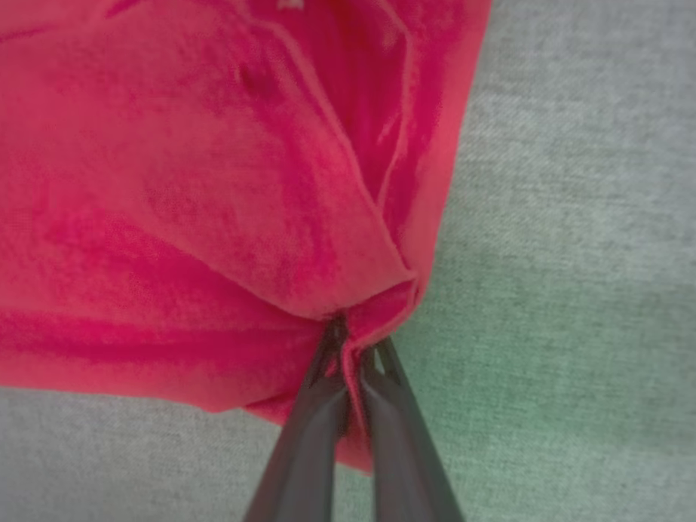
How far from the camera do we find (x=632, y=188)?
81 millimetres

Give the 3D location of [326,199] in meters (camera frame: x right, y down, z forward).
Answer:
(-0.005, -0.015, 0.090)

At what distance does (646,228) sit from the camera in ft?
0.270

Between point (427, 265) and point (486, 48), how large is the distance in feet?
0.160

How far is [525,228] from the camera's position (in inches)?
3.36

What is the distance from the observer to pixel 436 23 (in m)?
0.076

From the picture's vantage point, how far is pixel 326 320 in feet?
0.323

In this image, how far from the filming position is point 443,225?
0.087m

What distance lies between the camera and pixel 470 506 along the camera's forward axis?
0.108 meters

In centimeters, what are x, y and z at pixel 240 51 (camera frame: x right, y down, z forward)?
(-2.4, -4.8, 8.4)

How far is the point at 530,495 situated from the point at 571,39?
0.383 ft

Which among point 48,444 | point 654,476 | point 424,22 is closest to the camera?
point 424,22

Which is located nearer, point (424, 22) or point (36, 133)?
point (424, 22)

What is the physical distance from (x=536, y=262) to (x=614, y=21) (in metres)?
0.053

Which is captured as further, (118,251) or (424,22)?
(118,251)

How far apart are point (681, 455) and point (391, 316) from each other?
0.086m

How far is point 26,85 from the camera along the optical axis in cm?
9.5

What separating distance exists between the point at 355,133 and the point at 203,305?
6.2 centimetres

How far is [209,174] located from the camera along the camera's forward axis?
9.5 centimetres

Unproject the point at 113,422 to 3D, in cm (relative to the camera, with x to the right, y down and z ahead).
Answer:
(-7.5, 5.2, 11.6)

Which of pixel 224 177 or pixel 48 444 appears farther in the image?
pixel 48 444

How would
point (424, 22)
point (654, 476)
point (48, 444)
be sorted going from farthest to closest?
1. point (48, 444)
2. point (654, 476)
3. point (424, 22)
